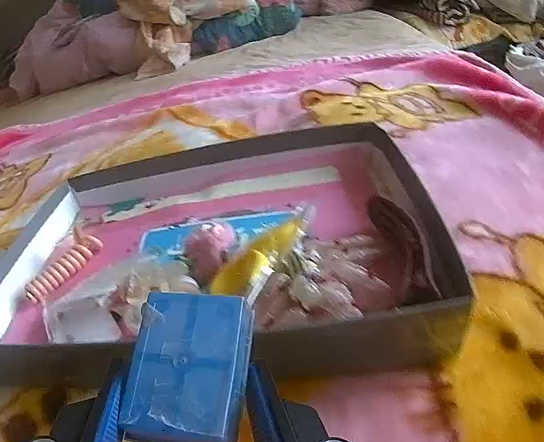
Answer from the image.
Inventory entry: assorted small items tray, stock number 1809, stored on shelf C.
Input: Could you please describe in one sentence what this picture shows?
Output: A gripper holds a blue block-like object near an open, shallow box containing a coiled item, plastic-wrapped items and other small things, all on a pink blanket with cartoon-like animal designs.
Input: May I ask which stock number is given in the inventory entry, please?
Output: 1809
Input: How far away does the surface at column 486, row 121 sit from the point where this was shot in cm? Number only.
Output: 41
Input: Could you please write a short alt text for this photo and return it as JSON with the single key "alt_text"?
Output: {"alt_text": "A gripper holding a blue rectangular object in front of an open shallow box of small items on a patterned pink blanket."}
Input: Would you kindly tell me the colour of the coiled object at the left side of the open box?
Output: Peach or light orange
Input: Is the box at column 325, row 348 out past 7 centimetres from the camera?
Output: Yep
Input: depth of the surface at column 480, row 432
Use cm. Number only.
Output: 15
